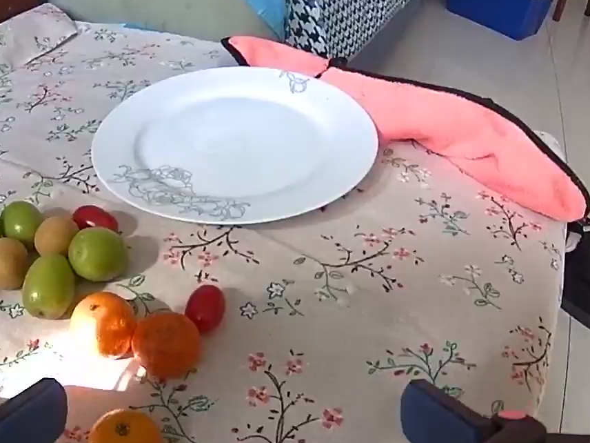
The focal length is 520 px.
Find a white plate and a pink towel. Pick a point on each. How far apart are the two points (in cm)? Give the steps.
White plate: at (238, 145), depth ≈ 36.5 cm
Pink towel: at (460, 127), depth ≈ 34.7 cm
Offset in the image plane ≈ 16.6 cm
Depth offset = 36.5 - 34.7 = 1.8 cm
Straight-line distance = sqrt(offset in the image plane^2 + depth offset^2) = sqrt(16.6^2 + 1.8^2) = 16.7 cm
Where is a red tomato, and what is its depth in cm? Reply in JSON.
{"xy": [89, 217], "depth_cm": 29.1}
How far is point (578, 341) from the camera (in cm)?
63.0
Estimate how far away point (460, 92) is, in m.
0.340
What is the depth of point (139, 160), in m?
0.352
